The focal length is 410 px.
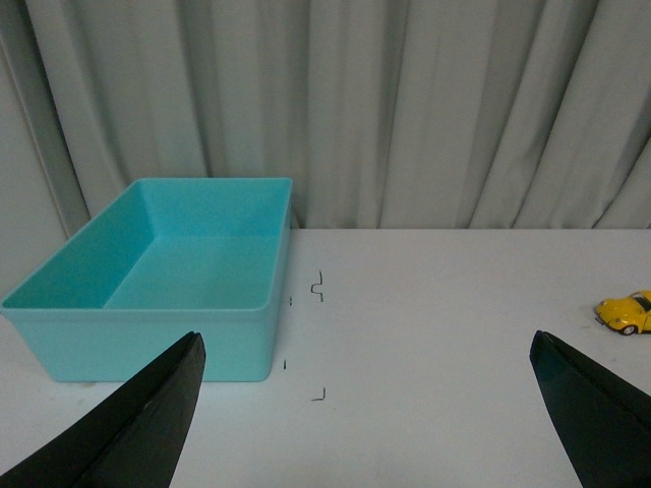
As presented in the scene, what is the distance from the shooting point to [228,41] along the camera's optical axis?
507 mm

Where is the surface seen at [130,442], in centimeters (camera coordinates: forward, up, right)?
(6.9, -3.3, -3.3)

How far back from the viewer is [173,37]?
502 millimetres

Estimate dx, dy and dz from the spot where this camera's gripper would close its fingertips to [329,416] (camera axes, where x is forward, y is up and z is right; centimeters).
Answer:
(27.7, -13.4, -0.5)

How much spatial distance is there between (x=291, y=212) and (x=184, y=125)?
0.200 meters

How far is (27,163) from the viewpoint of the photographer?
53.8 centimetres

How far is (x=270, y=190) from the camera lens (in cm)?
61.1

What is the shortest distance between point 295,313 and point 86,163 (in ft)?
1.242

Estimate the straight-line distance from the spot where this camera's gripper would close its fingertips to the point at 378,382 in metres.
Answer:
0.335

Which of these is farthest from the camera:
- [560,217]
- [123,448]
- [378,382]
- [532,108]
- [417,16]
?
[560,217]

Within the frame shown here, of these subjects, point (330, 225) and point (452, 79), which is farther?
point (330, 225)

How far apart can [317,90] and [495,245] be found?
37.6 centimetres

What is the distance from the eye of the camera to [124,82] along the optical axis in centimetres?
53.5

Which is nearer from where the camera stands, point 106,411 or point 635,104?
point 106,411

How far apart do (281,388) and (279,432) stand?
0.048 m

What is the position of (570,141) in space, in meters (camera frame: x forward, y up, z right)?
(0.585, 0.157, 0.356)

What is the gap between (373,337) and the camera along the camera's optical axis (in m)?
0.467

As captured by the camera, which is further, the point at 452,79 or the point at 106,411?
the point at 452,79

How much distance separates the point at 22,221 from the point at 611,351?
0.753 meters

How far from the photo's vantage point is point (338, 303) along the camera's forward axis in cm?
51.9

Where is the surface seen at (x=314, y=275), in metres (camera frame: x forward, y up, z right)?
(0.577, -0.036, -0.015)

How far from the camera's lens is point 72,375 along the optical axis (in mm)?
407

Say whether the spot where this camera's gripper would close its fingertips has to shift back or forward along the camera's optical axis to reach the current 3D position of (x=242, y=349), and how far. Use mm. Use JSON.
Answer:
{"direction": "forward", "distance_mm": 283}

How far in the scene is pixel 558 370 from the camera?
0.090 metres

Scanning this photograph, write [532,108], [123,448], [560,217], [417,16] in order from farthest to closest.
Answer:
[560,217] > [532,108] > [417,16] > [123,448]

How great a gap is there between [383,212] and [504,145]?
0.656 feet

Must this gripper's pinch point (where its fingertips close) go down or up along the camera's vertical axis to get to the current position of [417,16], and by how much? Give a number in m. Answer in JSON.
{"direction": "up", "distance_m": 0.305}
